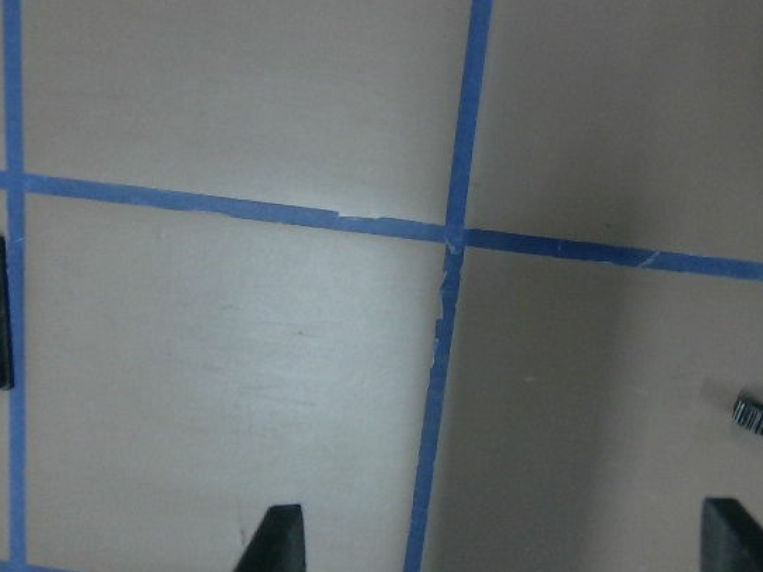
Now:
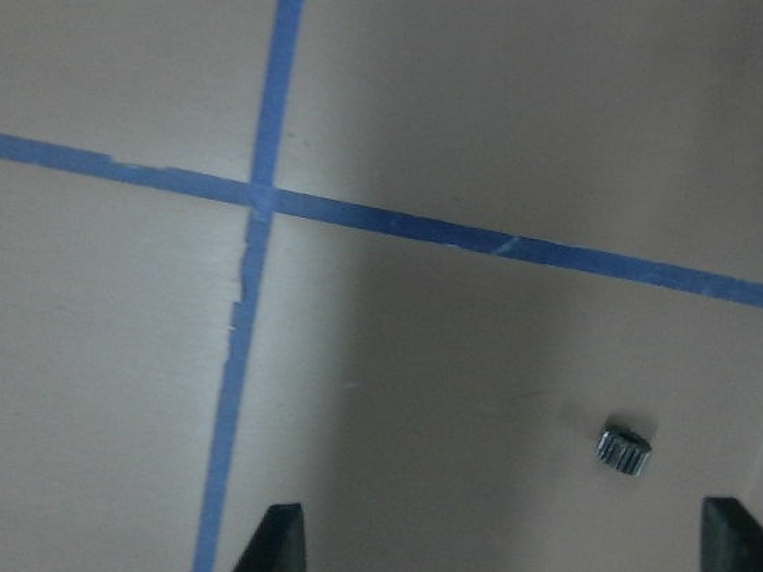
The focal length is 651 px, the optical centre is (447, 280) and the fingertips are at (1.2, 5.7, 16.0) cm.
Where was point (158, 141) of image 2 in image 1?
[373, 198]
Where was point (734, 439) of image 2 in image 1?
out of view
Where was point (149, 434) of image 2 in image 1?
[370, 429]
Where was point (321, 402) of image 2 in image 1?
[507, 394]
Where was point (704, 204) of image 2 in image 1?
out of view
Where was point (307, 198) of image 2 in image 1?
[490, 234]
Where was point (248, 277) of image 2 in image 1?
[446, 298]
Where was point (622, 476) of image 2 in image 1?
[755, 437]
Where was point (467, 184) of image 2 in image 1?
[616, 214]
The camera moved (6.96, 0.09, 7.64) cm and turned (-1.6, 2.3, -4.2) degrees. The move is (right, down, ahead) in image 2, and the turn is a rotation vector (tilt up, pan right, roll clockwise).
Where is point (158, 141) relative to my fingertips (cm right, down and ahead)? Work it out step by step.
In image 1: (373, 198)
Lens distortion: small
Corrected for the turn = (373, 198) rotated by (1.6, -2.3, 4.2) degrees = (353, 173)
Disparity in x = 353 - 158 = 195 px
Pixels from centre = 353 - 447 = -94 px
Depth = (focal length · move right - pixels from centre · move ahead) / disparity = (651 · 6.96 - (-94) · 7.64) / 195 = (4530.96 - (-718.16)) / 195 = 5249.12 / 195 = 26.9 cm
Right of the camera = (x - centre x) · depth / focal length = (158 - 447) · 26.9 / 651 = -11.9 cm
Down from the camera = (y - centre y) · depth / focal length = (141 - 280) · 26.9 / 651 = -5.7 cm
From the fingertips = (right, down, depth) - fingertips = (-11.9, -5.7, 26.9) - (1.2, 5.7, 16.0) = (-13.1, -11.4, 10.9) cm
Between the fingers? no
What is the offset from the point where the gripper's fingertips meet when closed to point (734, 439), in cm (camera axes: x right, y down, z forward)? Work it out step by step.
In image 1: out of view, so can't triangulate
Depth by eye ≈ 28.8 cm
Right of the camera = (x - centre x) · depth / focal length = (734 - 447) · 28.8 / 651 = 12.7 cm
Down from the camera = (y - centre y) · depth / focal length = (439 - 280) · 28.8 / 651 = 7.0 cm
From the fingertips = (right, down, depth) - fingertips = (12.7, 7.0, 28.8) - (1.2, 5.7, 16.0) = (11.5, 1.3, 12.8) cm
Between the fingers? no
